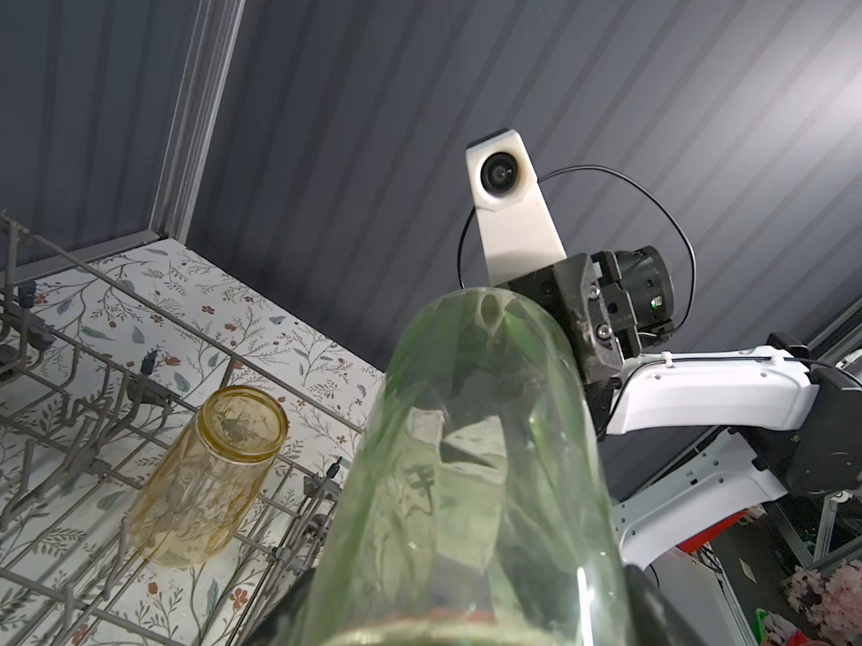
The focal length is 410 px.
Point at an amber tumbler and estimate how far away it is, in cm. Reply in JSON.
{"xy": [185, 517], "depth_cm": 29.5}
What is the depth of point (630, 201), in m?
0.605
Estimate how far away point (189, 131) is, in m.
0.611
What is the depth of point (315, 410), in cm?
57.8
